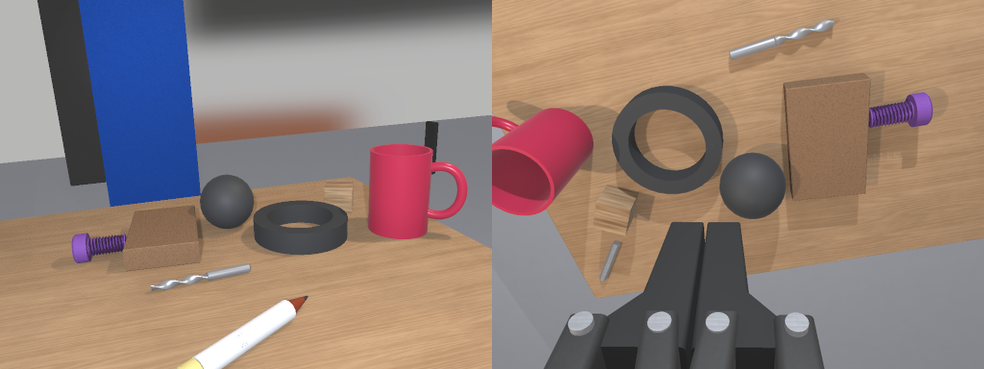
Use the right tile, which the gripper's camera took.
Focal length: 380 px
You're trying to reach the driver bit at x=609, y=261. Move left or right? Left.
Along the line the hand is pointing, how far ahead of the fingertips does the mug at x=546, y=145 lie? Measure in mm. Around 204 mm.
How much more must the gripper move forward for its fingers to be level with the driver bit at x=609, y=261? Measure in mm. Around 265 mm.
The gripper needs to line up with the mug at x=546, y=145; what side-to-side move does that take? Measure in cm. Left by 15.5 cm.
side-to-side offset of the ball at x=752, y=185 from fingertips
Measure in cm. Right by 2.1 cm.
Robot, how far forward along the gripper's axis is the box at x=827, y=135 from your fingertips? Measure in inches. Around 9.9 in.
